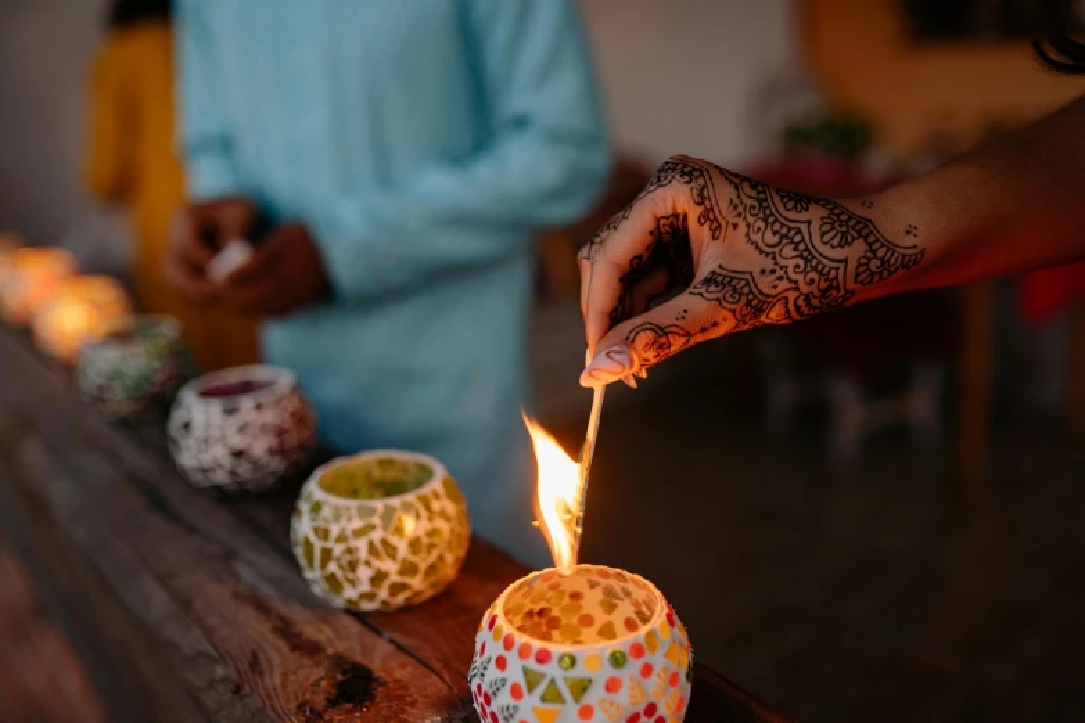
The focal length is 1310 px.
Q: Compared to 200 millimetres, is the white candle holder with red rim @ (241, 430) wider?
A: No
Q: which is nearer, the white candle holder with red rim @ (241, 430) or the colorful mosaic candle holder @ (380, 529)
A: The colorful mosaic candle holder
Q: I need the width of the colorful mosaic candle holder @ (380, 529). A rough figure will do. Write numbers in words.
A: Ninety-four millimetres
